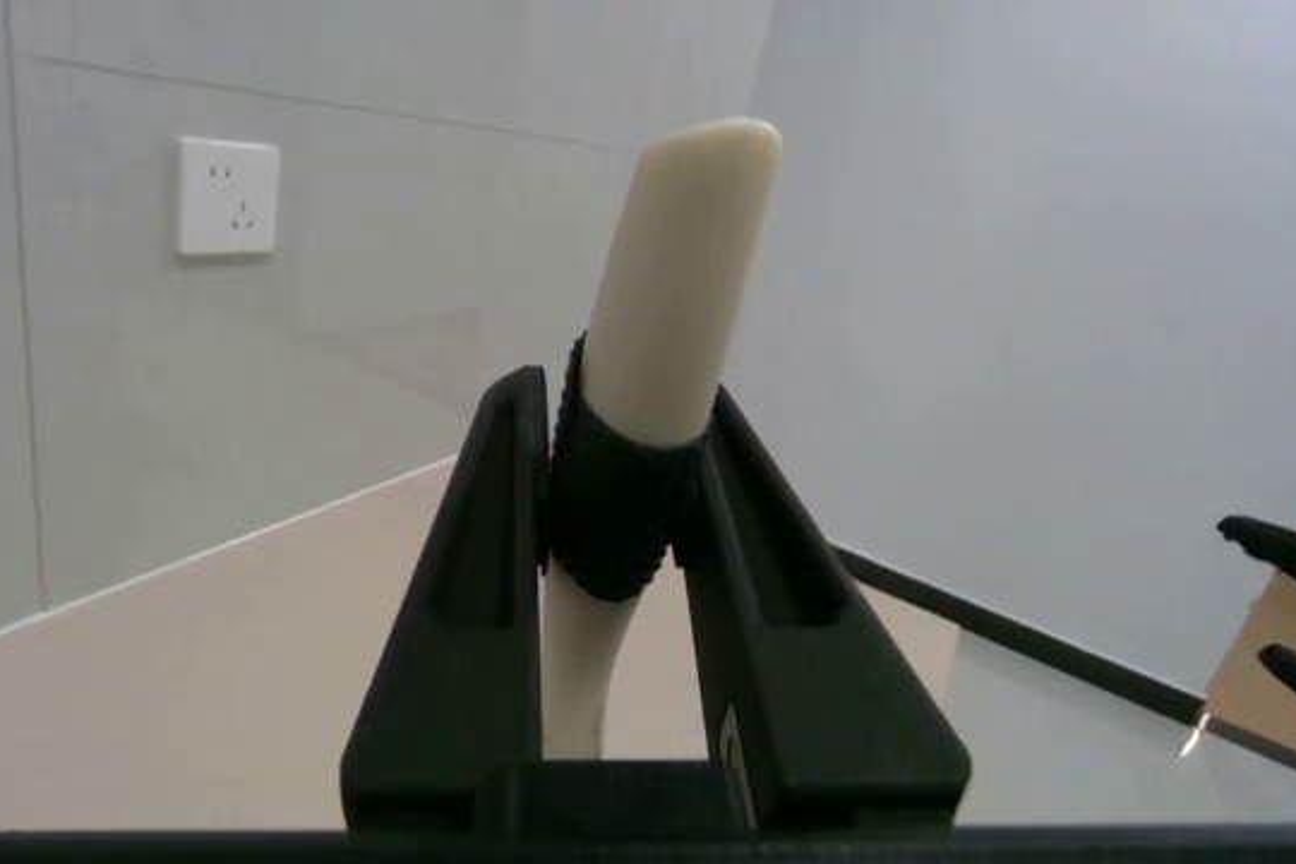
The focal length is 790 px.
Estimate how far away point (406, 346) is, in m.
0.874
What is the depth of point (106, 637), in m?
0.607
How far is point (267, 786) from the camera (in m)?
0.508
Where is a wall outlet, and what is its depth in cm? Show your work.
Position in the image: (229, 169)
Endpoints: (226, 252), (230, 142)
Span in pixels = √((230 - 226)² + (252 - 142)²) = 110 px
Physical span ≈ 8.4 cm
Distance from the camera = focal length × physical span / span in pixels = 790 × 8.4 / 110 = 60.3 cm
